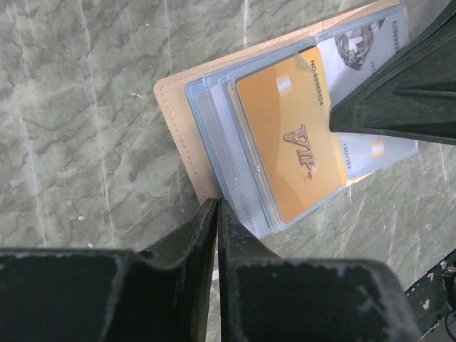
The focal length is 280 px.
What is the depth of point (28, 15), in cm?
10.7
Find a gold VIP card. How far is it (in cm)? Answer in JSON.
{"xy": [283, 97], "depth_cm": 14.5}
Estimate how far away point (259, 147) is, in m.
0.147
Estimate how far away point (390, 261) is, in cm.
23.0
